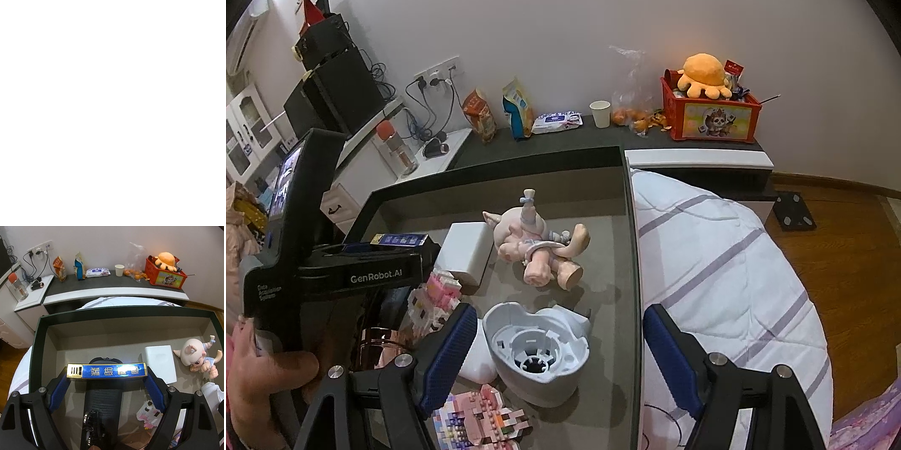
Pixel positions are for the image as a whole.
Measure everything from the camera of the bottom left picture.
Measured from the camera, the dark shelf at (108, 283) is 28.0 inches away.
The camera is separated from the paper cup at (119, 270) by 28.0 inches.
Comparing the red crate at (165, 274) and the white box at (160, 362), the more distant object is the red crate.
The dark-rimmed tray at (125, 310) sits 4.6 inches from the camera.
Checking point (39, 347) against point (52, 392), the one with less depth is point (52, 392).
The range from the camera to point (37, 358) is 3.6 inches.
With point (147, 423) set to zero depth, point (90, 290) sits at 22.8 inches.
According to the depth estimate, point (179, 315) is 5.1 inches from the camera.
